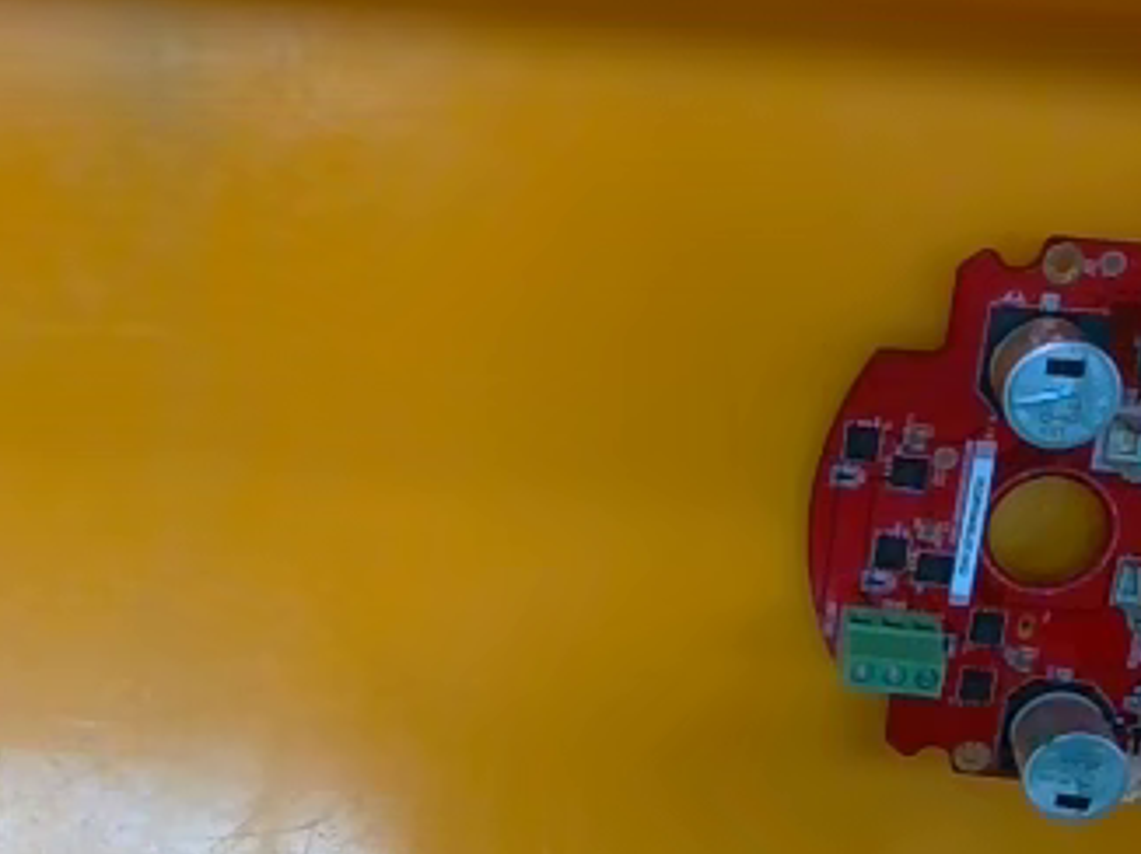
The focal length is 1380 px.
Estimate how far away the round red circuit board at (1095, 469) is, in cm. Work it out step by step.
True size ≈ 7.7 cm
Endpoints: (1095, 243), (1095, 712)
Size in pixels = 712 - 243 = 469 px
Depth = focal length × true size / size in pixels = 1380 × 7.7 / 469 = 22.7 cm
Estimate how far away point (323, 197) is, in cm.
20.5
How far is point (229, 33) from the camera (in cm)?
19.5
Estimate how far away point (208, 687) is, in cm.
23.7
